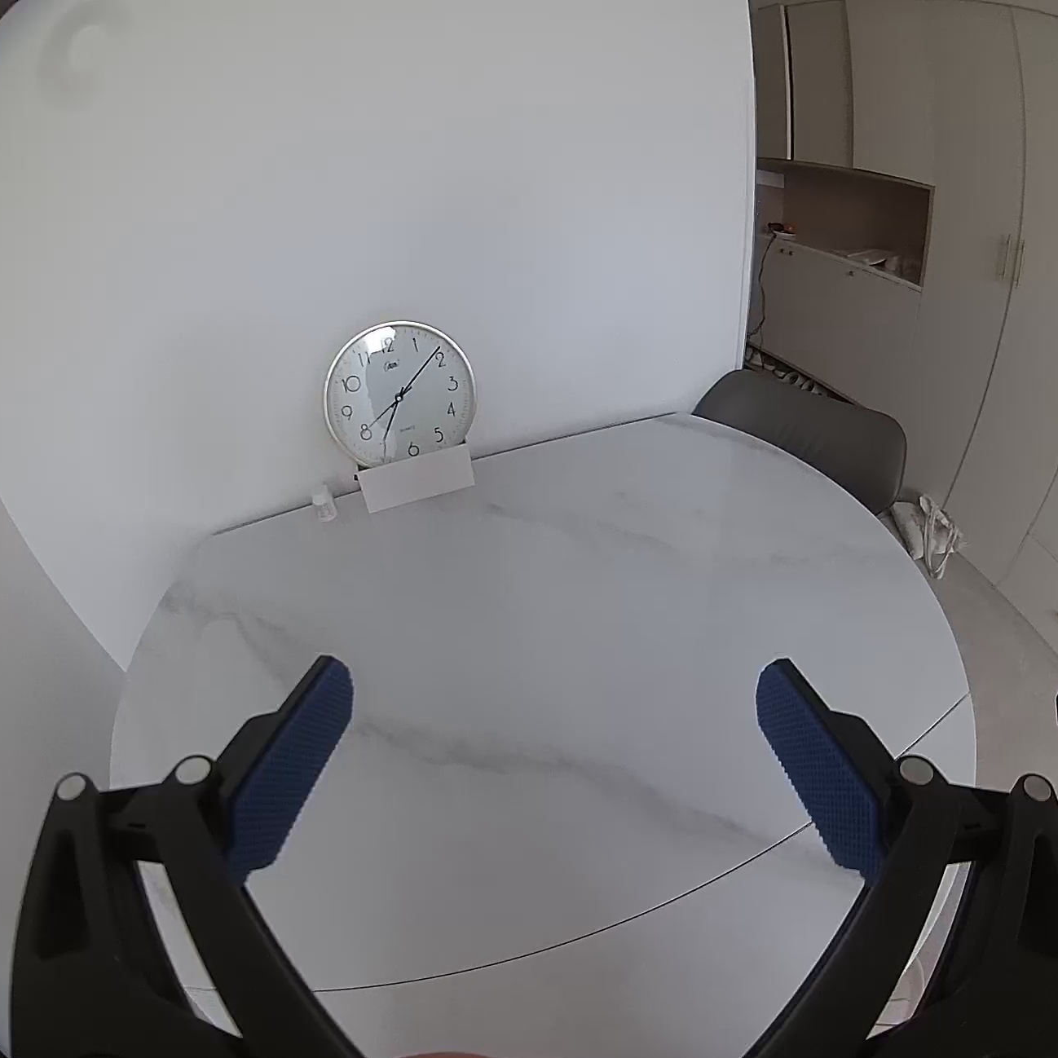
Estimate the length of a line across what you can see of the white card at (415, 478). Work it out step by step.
True size ≈ 19.2 cm
Endpoints: (362, 493), (472, 464)
Size in the image = √((472 − 362)² + (493 − 464)²) = 114 px
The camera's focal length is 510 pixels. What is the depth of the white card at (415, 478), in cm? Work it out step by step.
Distance = focal length × true size ÷ size in the image = 510 × 19.2 ÷ 114 = 85.9 cm
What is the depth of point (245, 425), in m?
0.712
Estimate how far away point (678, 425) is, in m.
0.966
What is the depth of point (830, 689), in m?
0.488
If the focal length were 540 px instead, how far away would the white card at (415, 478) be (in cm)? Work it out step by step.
Distance = focal length × true size ÷ size in the image = 540 × 19.2 ÷ 114 = 90.9 cm
